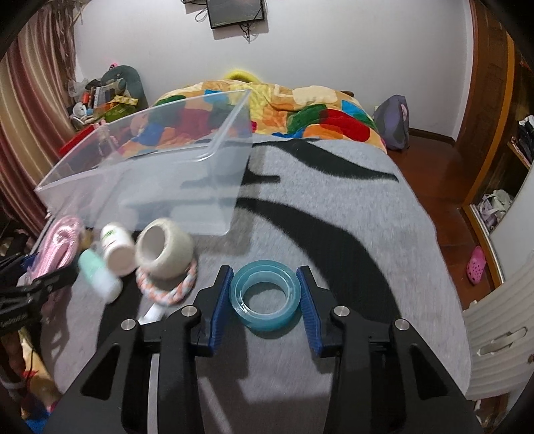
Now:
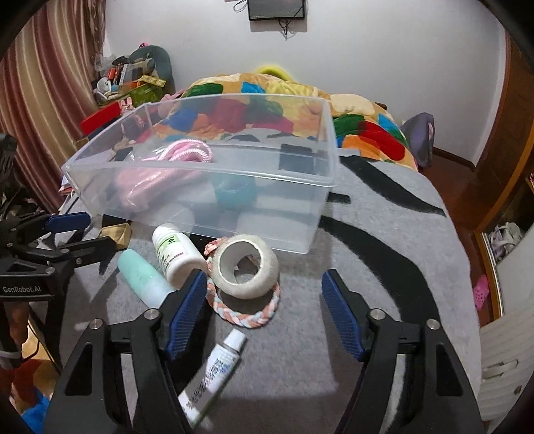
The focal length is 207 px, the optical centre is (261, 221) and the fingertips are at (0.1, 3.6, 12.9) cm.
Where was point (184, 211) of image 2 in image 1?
[130, 211]
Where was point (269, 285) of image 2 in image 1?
[180, 262]
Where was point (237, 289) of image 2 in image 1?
[148, 267]
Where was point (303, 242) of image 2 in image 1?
[222, 223]
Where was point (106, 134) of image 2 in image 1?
[75, 155]
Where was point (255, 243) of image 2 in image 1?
[165, 225]
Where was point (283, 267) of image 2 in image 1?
[204, 249]
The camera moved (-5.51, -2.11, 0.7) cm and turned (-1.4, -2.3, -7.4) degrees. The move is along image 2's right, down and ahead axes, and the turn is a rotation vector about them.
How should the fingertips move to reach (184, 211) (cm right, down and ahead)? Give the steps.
Match in image 1: (130, 211)
Lens distortion: too large to triangulate
Depth by eye ~ 14.3 cm
Right of the camera ~ -5.6 cm
Down from the camera ~ -0.8 cm
Offset = (right, down, depth) - fingertips = (-5.6, -0.8, 14.3) - (0.1, 3.6, 12.9) = (-5.7, -4.4, 1.4) cm
Between the fingers? no
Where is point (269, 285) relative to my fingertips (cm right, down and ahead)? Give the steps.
Match in image 1: (180, 262)
Lens distortion: too large to triangulate
Depth by eye ~ 11.4 cm
Right of the camera = (x - centre x) * depth / focal length = (269 - 261) * 11.4 / 207 = 0.4 cm
Down from the camera = (y - centre y) * depth / focal length = (285 - 221) * 11.4 / 207 = 3.5 cm
Offset = (right, down, depth) - fingertips = (0.4, 3.5, 11.4) - (0.1, 3.6, 12.9) = (0.3, -0.1, -1.5) cm
Between the fingers? yes
